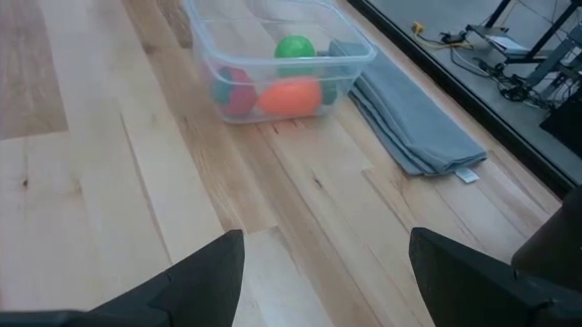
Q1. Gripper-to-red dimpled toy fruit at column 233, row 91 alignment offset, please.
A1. Left 6.8 centimetres, up 3.0 centimetres

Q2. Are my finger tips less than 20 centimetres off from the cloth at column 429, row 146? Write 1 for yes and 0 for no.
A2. 0

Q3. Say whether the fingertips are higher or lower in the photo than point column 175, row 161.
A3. Lower

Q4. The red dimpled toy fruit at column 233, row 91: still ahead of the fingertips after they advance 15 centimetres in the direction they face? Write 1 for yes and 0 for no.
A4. 1

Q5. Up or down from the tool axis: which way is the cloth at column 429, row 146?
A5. Down

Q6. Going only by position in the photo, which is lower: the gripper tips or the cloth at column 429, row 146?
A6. The gripper tips

